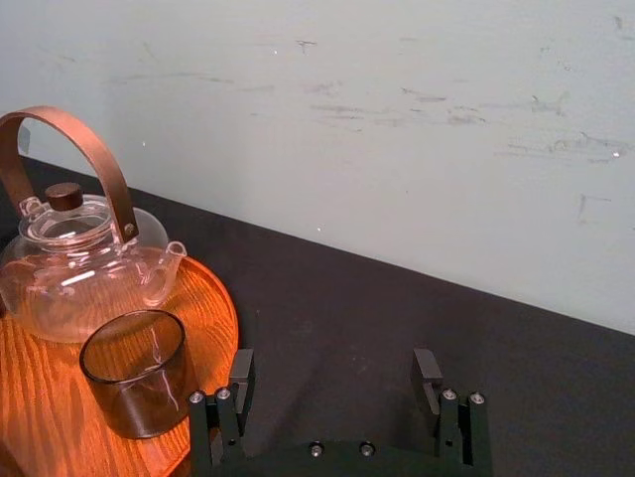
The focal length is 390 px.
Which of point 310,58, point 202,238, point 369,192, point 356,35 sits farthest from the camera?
point 202,238

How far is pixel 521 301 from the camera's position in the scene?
392mm

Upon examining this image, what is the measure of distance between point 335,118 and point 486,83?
5.76 inches

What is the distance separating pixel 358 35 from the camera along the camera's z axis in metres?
0.353

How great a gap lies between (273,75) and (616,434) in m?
0.429

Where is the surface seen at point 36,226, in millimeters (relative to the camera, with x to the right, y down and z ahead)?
(-237, -15, 323)

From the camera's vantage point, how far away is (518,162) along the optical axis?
335 millimetres

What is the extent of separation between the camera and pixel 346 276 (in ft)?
1.393

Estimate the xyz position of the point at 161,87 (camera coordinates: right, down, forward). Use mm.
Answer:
(-206, -203, 504)

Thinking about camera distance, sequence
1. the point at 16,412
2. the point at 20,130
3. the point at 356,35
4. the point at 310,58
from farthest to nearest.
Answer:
1. the point at 20,130
2. the point at 310,58
3. the point at 356,35
4. the point at 16,412

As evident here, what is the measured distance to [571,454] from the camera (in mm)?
256

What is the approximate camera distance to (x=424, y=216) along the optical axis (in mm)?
403

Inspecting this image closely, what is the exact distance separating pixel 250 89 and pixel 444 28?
0.709 feet

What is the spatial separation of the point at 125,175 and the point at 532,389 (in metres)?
0.619

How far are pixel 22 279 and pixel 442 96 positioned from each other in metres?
0.381

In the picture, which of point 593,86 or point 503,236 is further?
point 503,236

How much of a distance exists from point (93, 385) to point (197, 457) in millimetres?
139

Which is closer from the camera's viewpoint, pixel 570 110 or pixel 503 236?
pixel 570 110

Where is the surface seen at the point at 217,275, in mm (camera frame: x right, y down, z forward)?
(-112, 34, 427)

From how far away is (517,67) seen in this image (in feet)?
0.998

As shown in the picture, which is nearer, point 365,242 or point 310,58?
point 310,58

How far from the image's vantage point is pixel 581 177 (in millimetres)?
317

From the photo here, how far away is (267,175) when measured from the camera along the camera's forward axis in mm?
482
